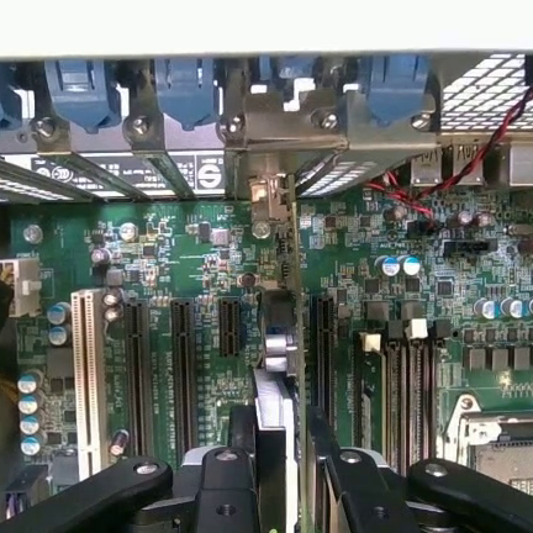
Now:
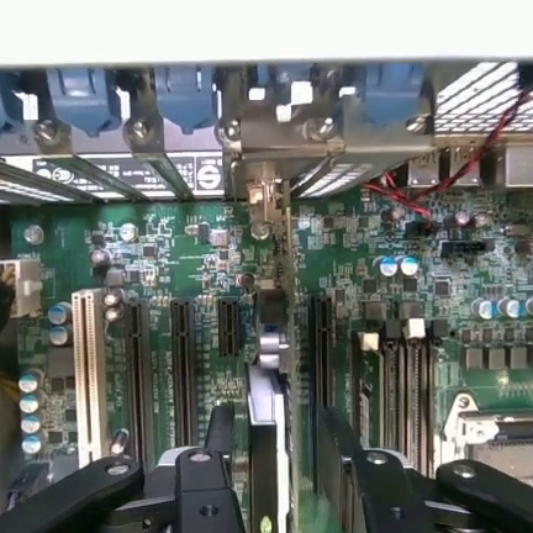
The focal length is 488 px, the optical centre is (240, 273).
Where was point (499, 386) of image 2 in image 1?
[501, 387]
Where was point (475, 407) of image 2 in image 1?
[478, 408]
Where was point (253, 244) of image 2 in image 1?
[254, 244]
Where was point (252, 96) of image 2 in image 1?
[254, 92]
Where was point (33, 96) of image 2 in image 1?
[31, 93]
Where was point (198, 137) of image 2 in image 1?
[198, 135]
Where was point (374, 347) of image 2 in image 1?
[376, 347]
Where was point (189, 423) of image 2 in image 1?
[189, 425]
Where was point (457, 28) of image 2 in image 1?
[466, 20]
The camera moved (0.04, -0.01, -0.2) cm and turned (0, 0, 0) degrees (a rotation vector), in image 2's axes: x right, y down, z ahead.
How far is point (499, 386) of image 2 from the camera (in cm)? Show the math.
Match in image 1: (501, 387)
Lens distortion: small
With the camera's turn undone = (501, 387) rotated by (0, 0, 0) degrees = (501, 387)
Shift in x = 501 - 499 = 2 px, too small to triangulate
Depth by eye ≈ 22.4 cm
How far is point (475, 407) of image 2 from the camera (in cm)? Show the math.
Match in image 1: (478, 408)
Lens distortion: small
With the camera's turn undone = (478, 408) rotated by (0, 0, 0) degrees = (478, 408)
Shift in x = 478 - 475 = 3 px, too small to triangulate
Depth by eye ≈ 22.4 cm
